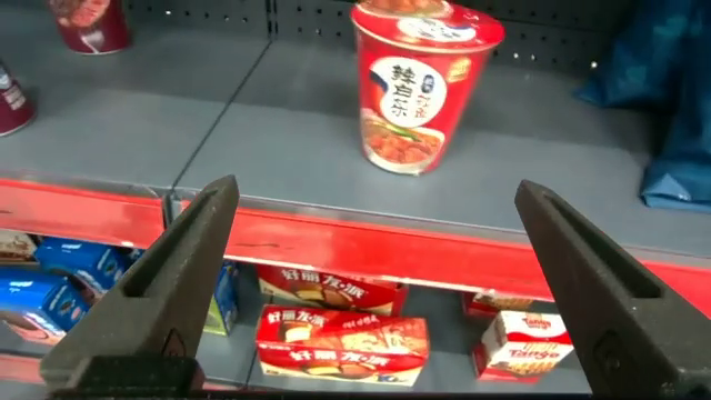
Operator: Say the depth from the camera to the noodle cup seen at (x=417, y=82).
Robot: approximately 23 centimeters
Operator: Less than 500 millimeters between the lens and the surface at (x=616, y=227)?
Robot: yep
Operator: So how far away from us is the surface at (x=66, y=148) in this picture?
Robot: approximately 29 centimeters
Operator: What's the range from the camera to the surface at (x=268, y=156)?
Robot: approximately 30 centimeters
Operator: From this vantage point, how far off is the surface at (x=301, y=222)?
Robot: approximately 26 centimeters
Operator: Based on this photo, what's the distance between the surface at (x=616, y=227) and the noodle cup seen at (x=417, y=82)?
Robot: approximately 19 centimeters
